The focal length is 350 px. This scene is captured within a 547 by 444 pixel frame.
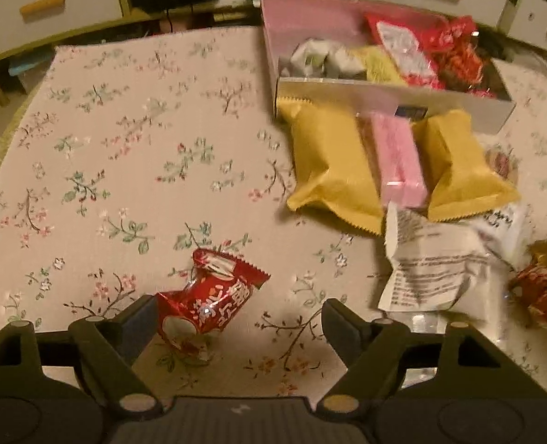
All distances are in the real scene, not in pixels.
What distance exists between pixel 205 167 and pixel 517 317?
269mm

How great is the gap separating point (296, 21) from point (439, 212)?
1.004ft

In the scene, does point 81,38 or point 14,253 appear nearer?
point 14,253

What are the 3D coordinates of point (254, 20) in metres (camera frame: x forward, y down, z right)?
(0.705, -0.470, -0.035)

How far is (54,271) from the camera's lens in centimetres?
19.9

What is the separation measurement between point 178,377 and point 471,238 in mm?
194

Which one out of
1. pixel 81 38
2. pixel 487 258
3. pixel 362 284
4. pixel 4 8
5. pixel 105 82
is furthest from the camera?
pixel 81 38

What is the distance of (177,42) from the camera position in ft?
1.18

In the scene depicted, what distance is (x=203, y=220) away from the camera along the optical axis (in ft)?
0.77

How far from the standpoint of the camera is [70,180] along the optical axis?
240 mm

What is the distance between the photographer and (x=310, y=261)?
0.23 m

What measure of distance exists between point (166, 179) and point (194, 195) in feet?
0.09

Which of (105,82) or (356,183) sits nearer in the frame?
(356,183)

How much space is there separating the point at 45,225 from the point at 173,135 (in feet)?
0.42

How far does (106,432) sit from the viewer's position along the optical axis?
0.05m

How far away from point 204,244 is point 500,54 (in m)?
1.11

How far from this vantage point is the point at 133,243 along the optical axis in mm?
218

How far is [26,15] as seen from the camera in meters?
0.54

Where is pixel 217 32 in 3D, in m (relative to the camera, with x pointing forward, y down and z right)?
(0.373, -0.232, -0.064)

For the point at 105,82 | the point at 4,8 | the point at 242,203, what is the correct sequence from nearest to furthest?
the point at 242,203 → the point at 105,82 → the point at 4,8

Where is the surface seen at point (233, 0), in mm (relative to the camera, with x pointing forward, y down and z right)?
(651, -494, -78)

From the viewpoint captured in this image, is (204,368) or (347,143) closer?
(204,368)

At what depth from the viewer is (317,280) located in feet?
0.72
